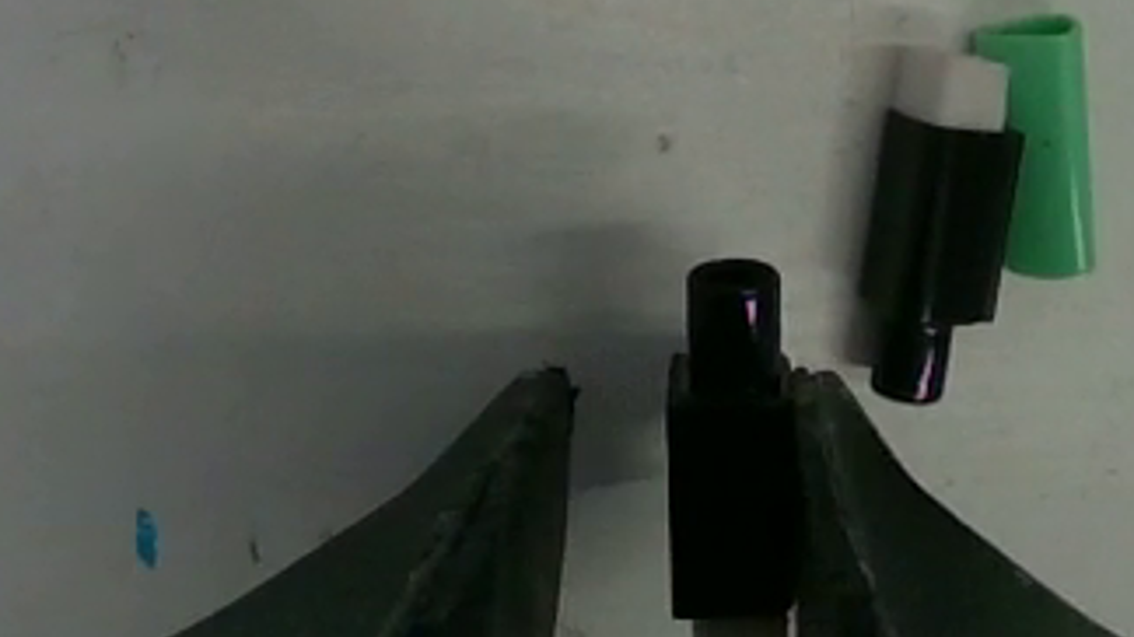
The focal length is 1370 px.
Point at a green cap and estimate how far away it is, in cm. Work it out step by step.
Location: (1044, 47)
Opposite edges: (1025, 20), (1042, 274)
Apparent size = sqrt((1042 - 1025)^2 + (274 - 20)^2) = 255 px
Real size: about 3.1 cm
Depth = focal length * real size / apparent size = 1370 * 3.1 / 255 = 16.7 cm
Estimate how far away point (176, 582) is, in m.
0.140
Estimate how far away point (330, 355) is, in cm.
14.1
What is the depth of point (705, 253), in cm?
15.5
